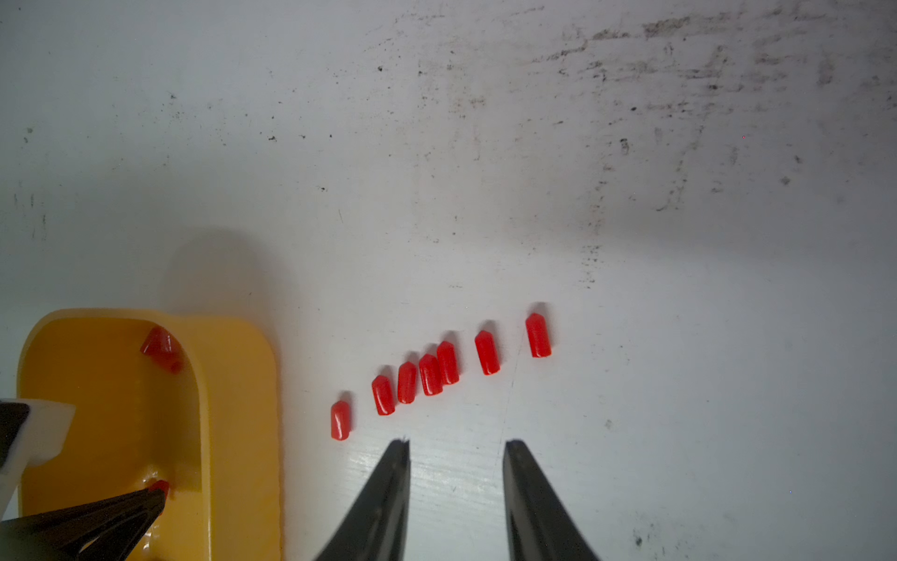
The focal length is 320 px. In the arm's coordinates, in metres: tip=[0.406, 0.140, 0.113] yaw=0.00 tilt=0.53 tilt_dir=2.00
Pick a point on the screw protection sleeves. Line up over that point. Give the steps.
Screw protection sleeves: at (487, 353)
Where the gripper would land: (489, 370)
Error right in the picture ≈ -0.002 m
Error up in the picture ≈ 0.010 m
Picture right, in the arm's axes = (cos(yaw), sin(yaw)) = (cos(0.00), sin(0.00)) = (1.000, 0.000)
Picture up, in the arm's axes = (-sin(yaw), cos(yaw)) = (0.000, 1.000)
Move = error right * picture right + error up * picture up = -0.002 * (1.000, 0.000) + 0.010 * (0.000, 1.000) = (-0.002, 0.010) m
New position = tip + move = (0.406, 0.140) + (-0.002, 0.010) = (0.404, 0.150) m
Distance to move = sqrt((-0.002)^2 + 0.010^2) = 0.010 m
Lined up before the move (within 0.02 m)? 0.010 < 0.02, so yes
